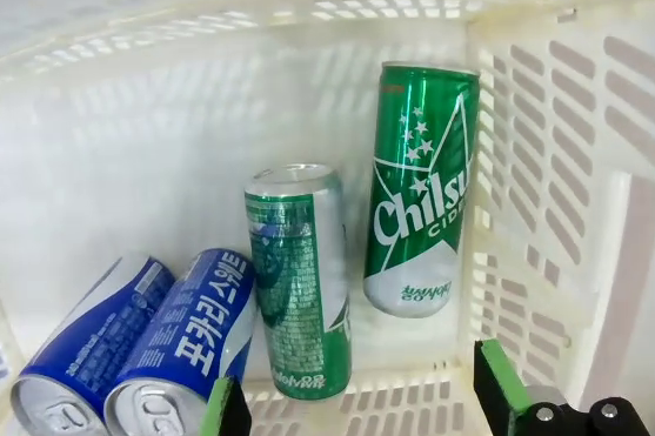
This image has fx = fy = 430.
**Which lies at the greater depth: the blue can seen at (59, 394) or the green can seen at (427, 118)?
A. the blue can
B. the green can**
B

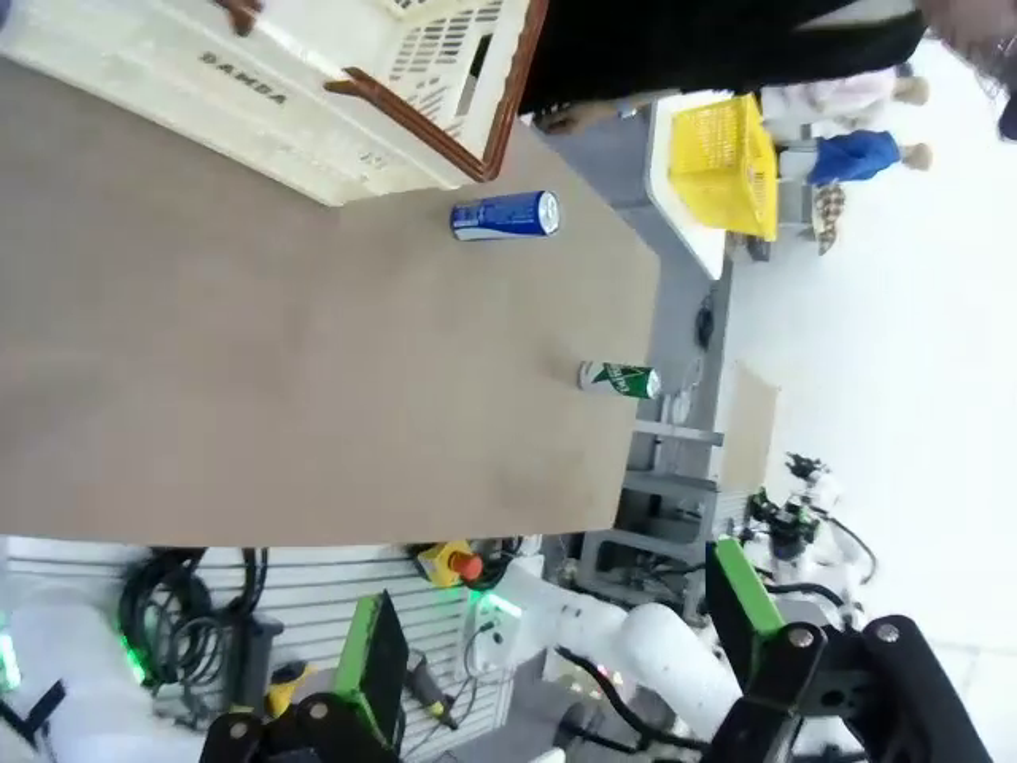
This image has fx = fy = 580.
**Which lies at the greater depth: the basket seen at (722, 174) or the green can seen at (598, 377)?
A. the basket
B. the green can**
A

